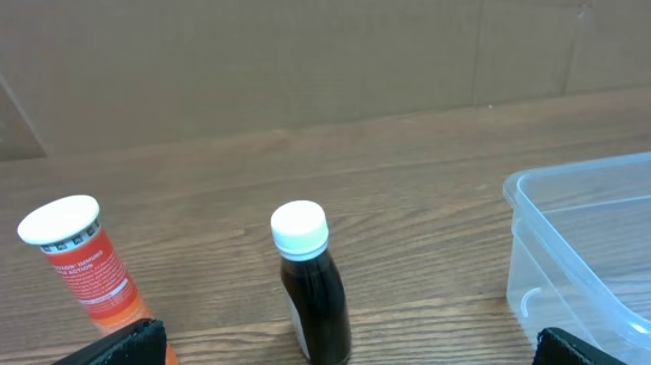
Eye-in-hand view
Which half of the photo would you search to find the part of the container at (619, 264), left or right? right
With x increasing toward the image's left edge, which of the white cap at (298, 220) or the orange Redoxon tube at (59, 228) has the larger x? the orange Redoxon tube
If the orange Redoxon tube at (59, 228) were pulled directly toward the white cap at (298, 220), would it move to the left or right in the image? right
